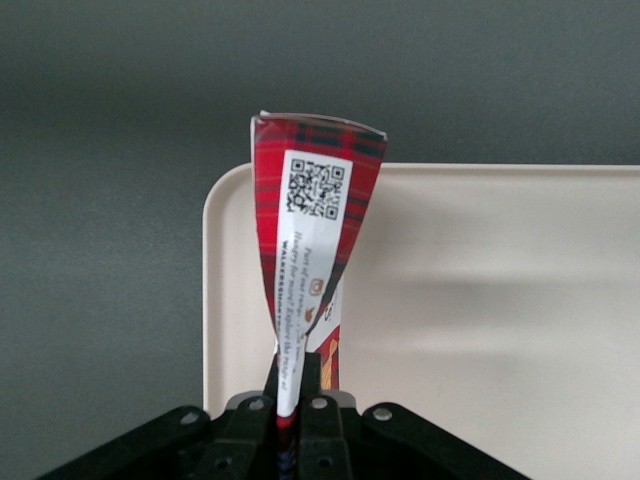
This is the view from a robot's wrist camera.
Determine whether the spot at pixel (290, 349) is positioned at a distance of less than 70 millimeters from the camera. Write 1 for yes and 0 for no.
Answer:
0
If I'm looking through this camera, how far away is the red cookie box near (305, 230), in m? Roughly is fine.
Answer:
approx. 0.12 meters
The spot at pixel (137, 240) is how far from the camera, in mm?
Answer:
approx. 242 millimeters
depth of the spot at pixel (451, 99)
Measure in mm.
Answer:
approx. 249 millimeters
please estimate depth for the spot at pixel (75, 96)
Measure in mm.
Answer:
approx. 241 millimeters
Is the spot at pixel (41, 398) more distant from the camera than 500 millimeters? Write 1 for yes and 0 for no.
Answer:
0
